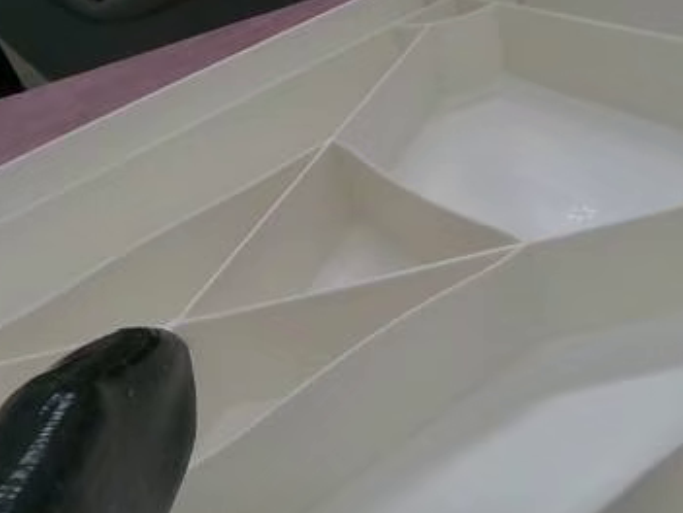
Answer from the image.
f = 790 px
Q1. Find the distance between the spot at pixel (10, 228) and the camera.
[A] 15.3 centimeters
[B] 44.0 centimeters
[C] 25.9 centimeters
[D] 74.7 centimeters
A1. [C]

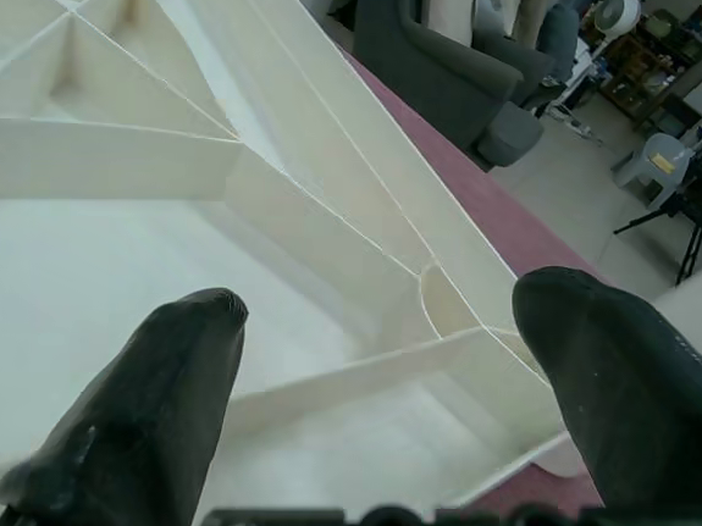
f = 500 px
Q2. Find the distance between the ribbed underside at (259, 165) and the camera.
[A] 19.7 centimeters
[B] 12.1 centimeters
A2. [A]

